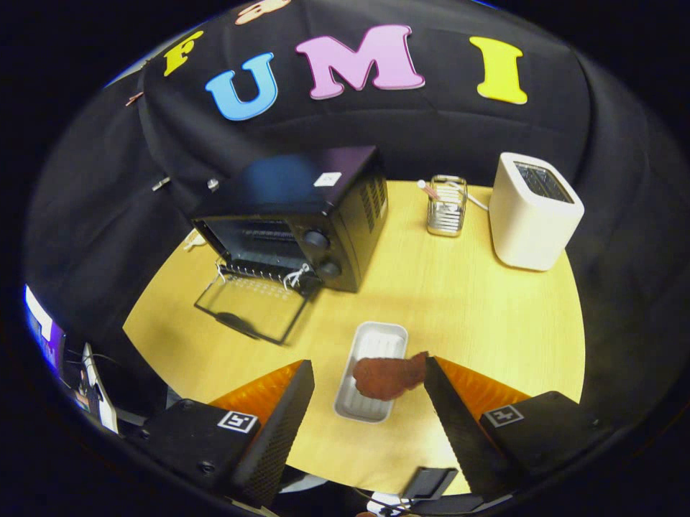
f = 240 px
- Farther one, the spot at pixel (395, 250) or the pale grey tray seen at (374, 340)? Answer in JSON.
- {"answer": "spot at pixel (395, 250)"}
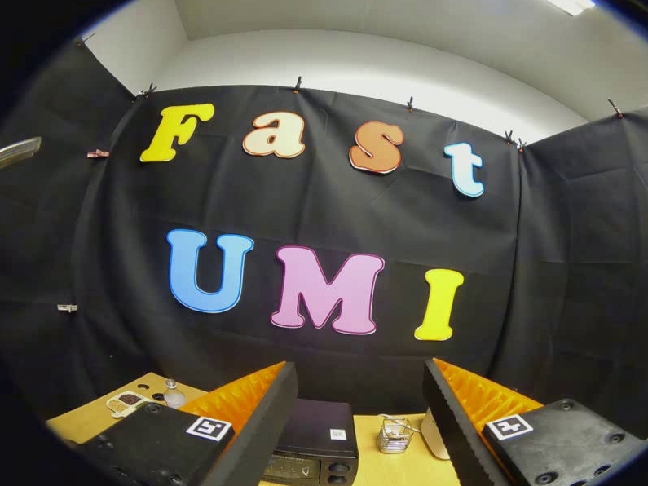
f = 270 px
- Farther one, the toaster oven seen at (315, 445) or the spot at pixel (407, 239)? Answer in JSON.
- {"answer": "spot at pixel (407, 239)"}
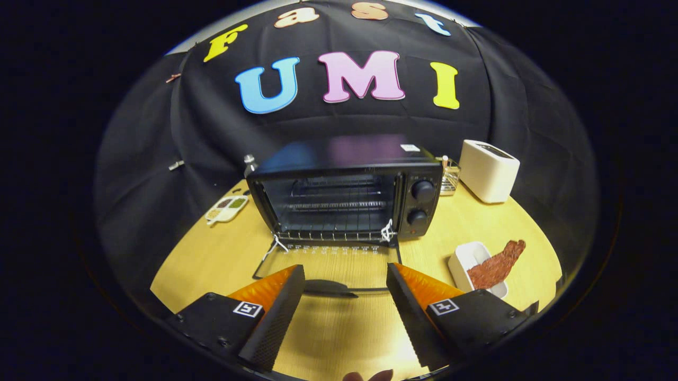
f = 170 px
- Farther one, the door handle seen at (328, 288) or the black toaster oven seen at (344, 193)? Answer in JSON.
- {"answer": "black toaster oven"}
